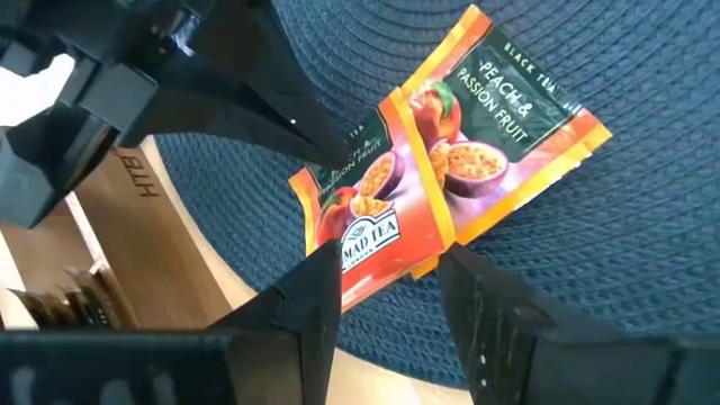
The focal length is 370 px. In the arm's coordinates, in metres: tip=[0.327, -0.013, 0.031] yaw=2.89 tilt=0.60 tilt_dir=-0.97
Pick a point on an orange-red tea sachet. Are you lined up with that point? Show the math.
Orange-red tea sachet: pixel (366, 208)
Spot straight below the gripper: (411, 257)
Error right in the image ~ -0.023 m
Error up in the image ~ 0.017 m
Image right, in the arm's axes = (cos(yaw), sin(yaw)) = (cos(2.89), sin(2.89)) = (-0.969, 0.249)
Image up, in the arm's axes = (-sin(yaw), cos(yaw)) = (-0.249, -0.969)
Move = error right * image right + error up * image up = -0.023 * (-0.969, 0.249) + 0.017 * (-0.249, -0.969) = (0.018, -0.022) m
Target = tip + move = (0.327, -0.013) + (0.018, -0.022) = (0.345, -0.035) m
Distance to move = sqrt(0.018**2 + (-0.022)**2) = 0.028 m
Lined up (within 0.02 m)? 0.028 >= 0.02, so no
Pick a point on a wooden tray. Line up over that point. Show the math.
Wooden tray: pixel (97, 243)
Spot straight below the gripper: (411, 257)
Error right in the image ~ -0.143 m
Error up in the image ~ 0.001 m
Image right, in the arm's axes = (cos(yaw), sin(yaw)) = (cos(2.89), sin(2.89)) = (-0.969, 0.249)
Image up, in the arm's axes = (-sin(yaw), cos(yaw)) = (-0.249, -0.969)
Move = error right * image right + error up * image up = -0.143 * (-0.969, 0.249) + 0.001 * (-0.249, -0.969) = (0.138, -0.037) m
Target = tip + move = (0.327, -0.013) + (0.138, -0.037) = (0.465, -0.050) m
Distance to move = sqrt(0.138**2 + (-0.037)**2) = 0.143 m
Lined up already (within 0.02 m)? 0.143 >= 0.02, so no
